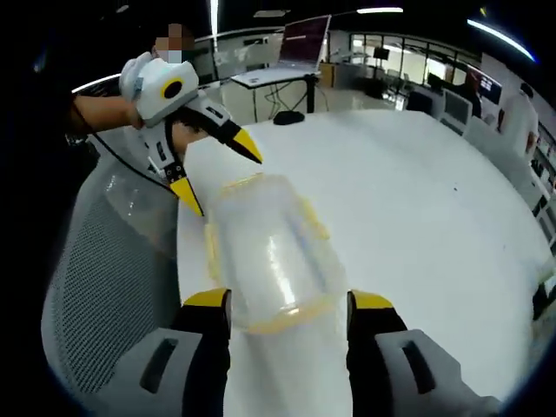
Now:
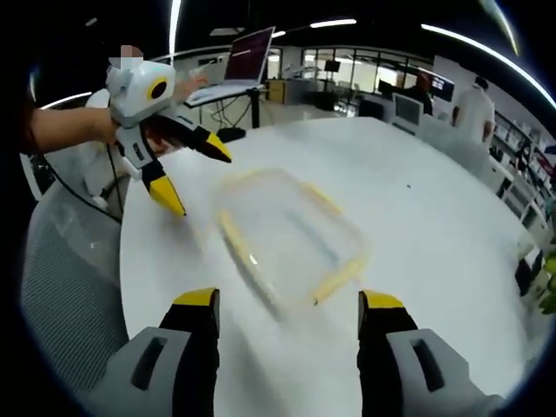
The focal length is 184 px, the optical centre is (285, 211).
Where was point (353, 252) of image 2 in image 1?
[401, 243]
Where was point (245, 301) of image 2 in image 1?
[306, 276]
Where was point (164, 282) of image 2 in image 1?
[227, 254]
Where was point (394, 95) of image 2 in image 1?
[444, 90]
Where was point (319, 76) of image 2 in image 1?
[368, 62]
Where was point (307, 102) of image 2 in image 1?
[356, 87]
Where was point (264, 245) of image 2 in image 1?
[326, 227]
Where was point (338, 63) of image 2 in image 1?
[387, 51]
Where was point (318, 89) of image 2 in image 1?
[367, 76]
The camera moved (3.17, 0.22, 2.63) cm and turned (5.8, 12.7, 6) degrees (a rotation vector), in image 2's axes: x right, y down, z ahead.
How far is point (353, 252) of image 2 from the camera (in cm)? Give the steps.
Same point in image 1: (401, 243)
Lens distortion: too large to triangulate
Depth ~ 23.4 cm
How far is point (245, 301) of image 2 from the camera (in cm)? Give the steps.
Same point in image 1: (306, 276)
Lens distortion: too large to triangulate
Depth ~ 18.3 cm
